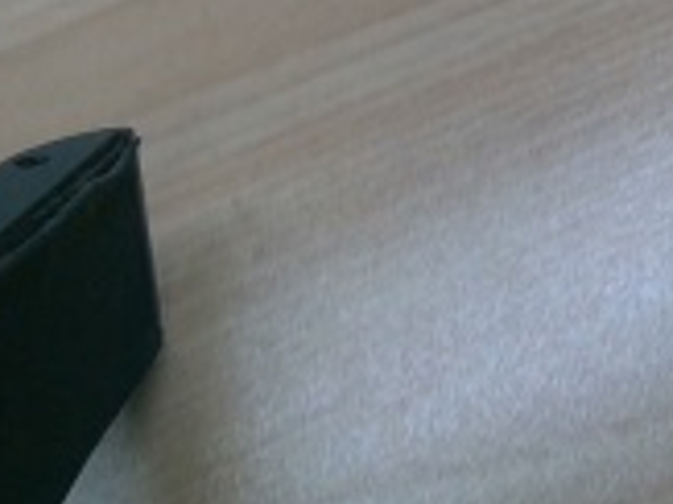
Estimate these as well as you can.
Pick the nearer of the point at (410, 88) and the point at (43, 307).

That would be the point at (43, 307).

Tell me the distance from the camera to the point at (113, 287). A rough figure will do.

I'd estimate 0.08 m.

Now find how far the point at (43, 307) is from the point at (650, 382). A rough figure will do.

That's roughly 0.06 m.

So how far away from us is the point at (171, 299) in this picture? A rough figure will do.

Approximately 0.11 m.

